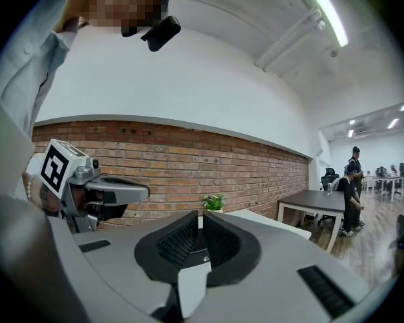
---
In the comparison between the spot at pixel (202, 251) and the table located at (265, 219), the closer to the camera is the spot at pixel (202, 251).
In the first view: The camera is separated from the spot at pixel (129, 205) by 58.9 centimetres.
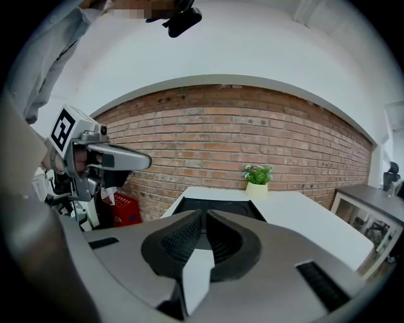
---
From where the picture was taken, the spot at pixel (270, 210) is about 36.2 centimetres away.
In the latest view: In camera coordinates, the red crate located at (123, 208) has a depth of 62.5 centimetres.
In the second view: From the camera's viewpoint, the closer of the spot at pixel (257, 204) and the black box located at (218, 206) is the black box located at (218, 206).
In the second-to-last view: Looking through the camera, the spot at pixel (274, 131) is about 100.7 centimetres away.
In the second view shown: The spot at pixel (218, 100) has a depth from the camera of 56.8 centimetres.
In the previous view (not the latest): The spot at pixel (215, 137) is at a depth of 87.5 centimetres.
